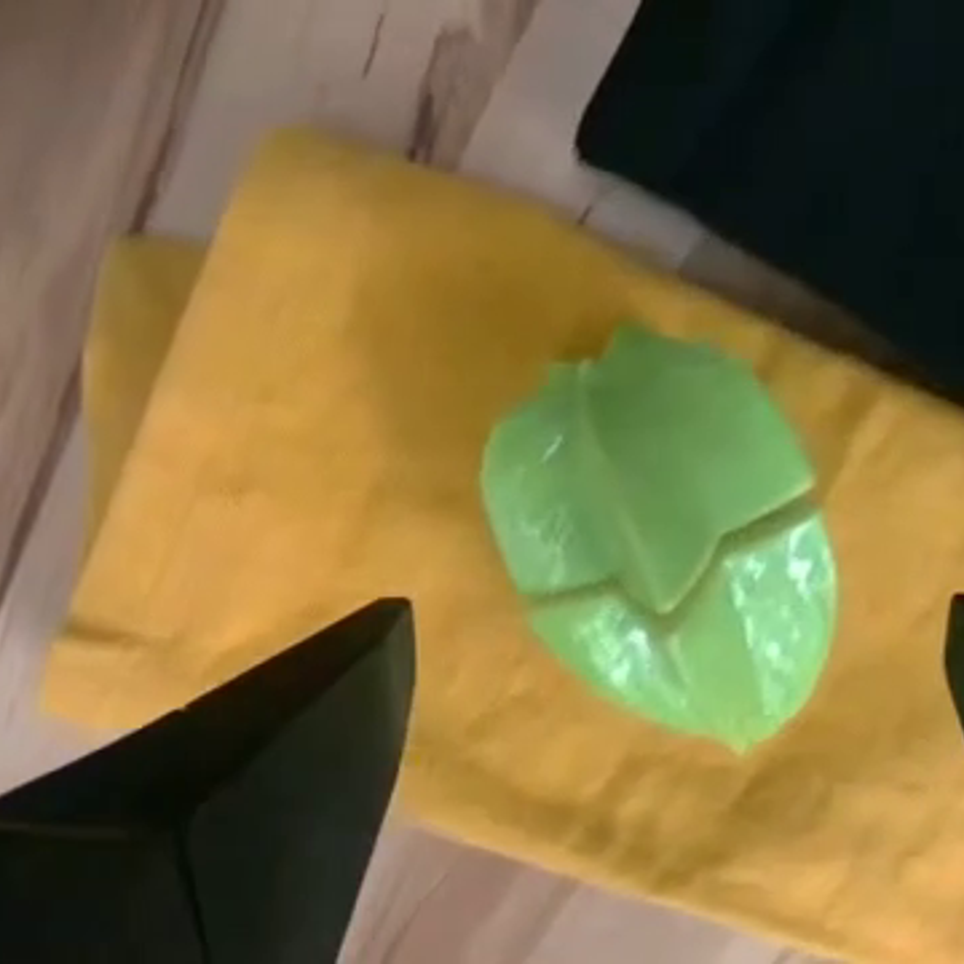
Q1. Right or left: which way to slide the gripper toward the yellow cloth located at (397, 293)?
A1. Going by the photo, left.

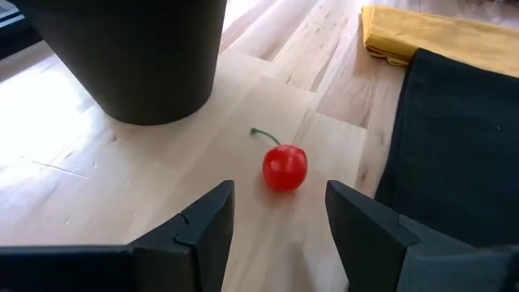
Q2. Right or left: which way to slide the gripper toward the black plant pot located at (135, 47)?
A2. Going by the photo, left.

